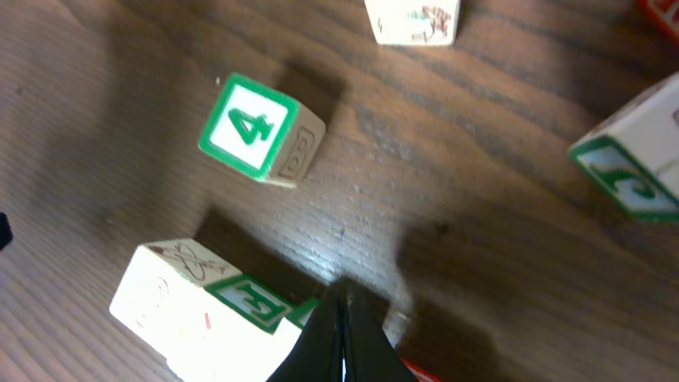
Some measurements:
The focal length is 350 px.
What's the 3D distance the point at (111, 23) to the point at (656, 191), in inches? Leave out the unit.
9.2

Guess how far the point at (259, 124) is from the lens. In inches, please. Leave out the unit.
4.5

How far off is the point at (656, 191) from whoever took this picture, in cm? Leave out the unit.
8.8

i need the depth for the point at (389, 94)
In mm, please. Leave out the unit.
133

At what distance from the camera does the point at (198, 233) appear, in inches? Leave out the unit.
6.0

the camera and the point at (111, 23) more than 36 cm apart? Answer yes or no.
No

